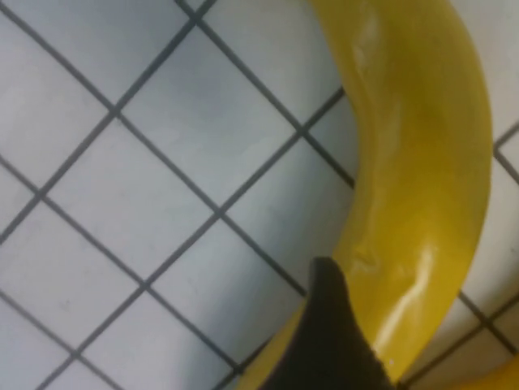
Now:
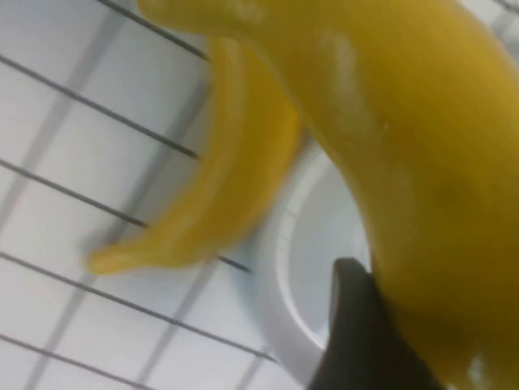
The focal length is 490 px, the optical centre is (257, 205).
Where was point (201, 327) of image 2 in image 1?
out of view
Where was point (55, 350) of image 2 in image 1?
out of view
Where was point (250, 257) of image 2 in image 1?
out of view
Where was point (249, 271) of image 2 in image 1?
out of view
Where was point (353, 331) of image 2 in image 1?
on the gripper
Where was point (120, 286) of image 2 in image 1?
out of view
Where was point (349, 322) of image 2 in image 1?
on the gripper
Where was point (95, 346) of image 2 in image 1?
out of view
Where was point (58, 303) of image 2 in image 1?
out of view
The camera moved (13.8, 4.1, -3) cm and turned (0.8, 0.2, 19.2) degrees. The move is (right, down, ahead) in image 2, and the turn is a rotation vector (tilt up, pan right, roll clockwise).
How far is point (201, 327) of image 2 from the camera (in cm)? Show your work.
Match in image 1: out of view, so can't triangulate
Depth by eye ~ 23.9 cm
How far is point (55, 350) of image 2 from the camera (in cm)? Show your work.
Match in image 1: out of view, so can't triangulate
Depth by eye ~ 23.7 cm
